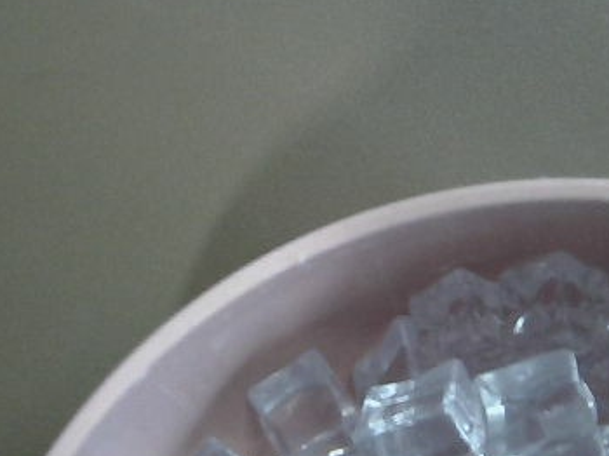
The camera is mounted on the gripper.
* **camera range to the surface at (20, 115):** 23.0 cm
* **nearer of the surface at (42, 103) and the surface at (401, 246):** the surface at (401, 246)
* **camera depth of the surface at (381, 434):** 17.1 cm
